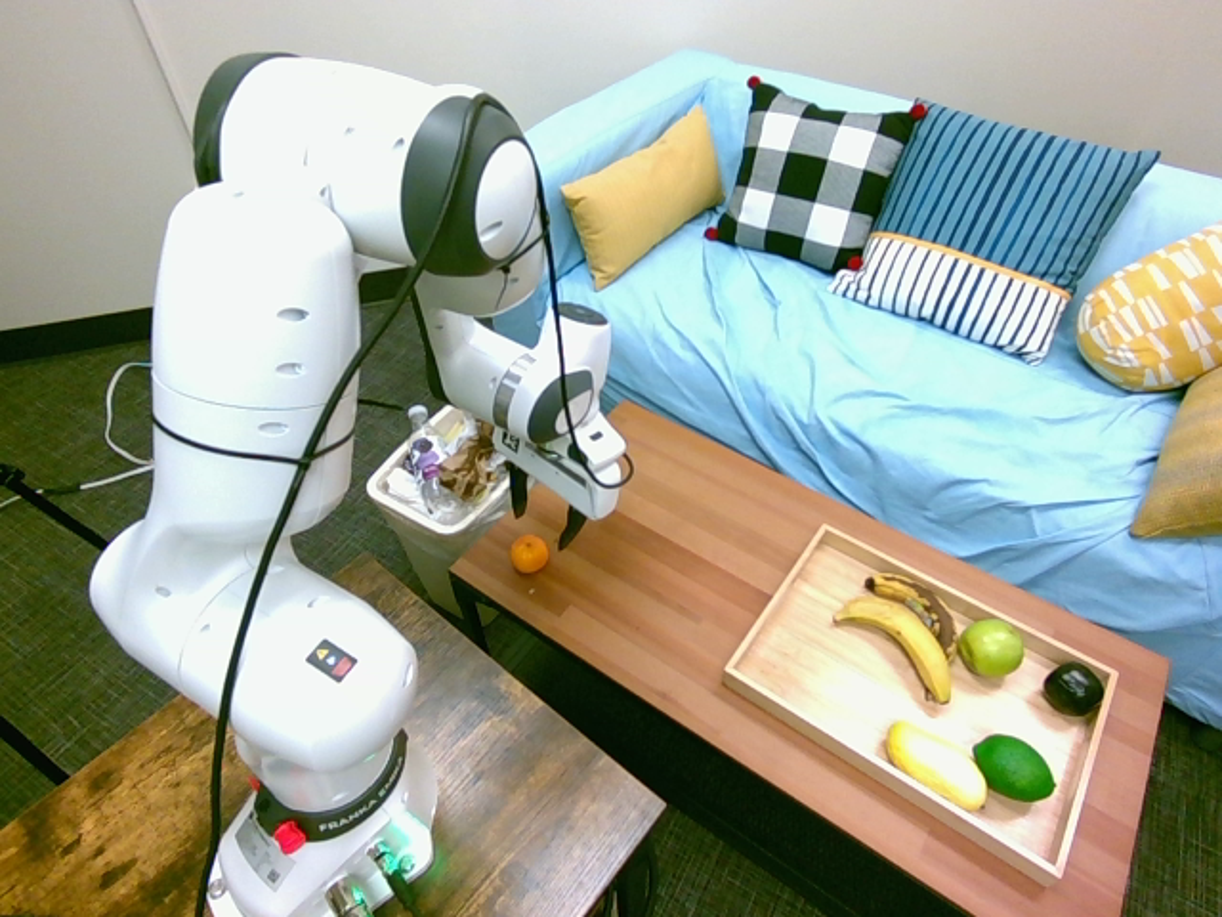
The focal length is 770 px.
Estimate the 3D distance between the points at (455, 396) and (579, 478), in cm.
20.8
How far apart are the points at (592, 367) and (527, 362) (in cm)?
8.5
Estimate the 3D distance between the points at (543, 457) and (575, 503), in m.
0.075
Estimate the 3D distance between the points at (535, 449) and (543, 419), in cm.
19.8
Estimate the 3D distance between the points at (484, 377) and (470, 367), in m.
0.020
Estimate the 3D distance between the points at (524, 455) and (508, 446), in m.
0.029
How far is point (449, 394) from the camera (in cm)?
86.4
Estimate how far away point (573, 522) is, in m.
1.038
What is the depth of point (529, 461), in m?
1.034
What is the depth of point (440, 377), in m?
0.855
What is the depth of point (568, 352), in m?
0.857
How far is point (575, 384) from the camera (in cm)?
84.8
